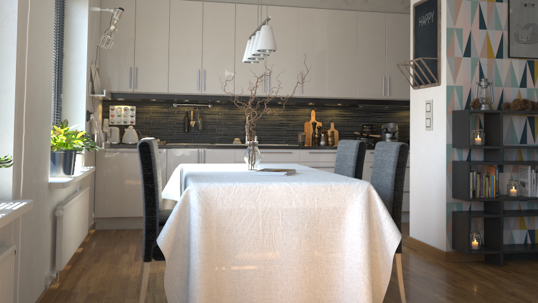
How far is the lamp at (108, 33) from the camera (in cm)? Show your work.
Endpoints: (112, 8), (109, 49)
Physical span ≈ 36.7 cm
Span in the image = √((112 - 109)² + (49 - 8)²) = 41 px
Focal length ≈ 560 px
Depth = focal length · physical span / span in the image = 560 · 36.7 / 41 = 501.3 cm
